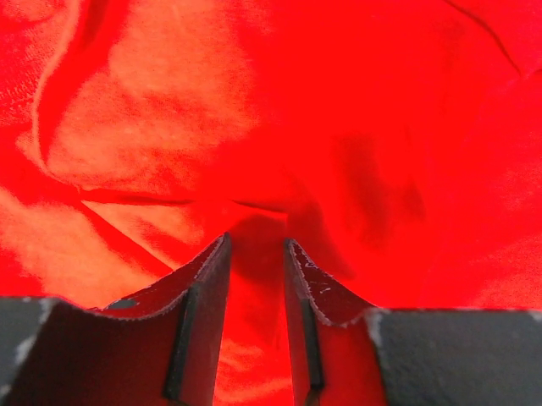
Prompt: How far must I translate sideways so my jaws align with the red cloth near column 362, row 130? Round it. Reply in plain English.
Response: Roughly 4 cm to the right for the red cloth.

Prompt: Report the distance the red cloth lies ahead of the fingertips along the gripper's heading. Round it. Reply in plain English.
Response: Looks like 3 cm.

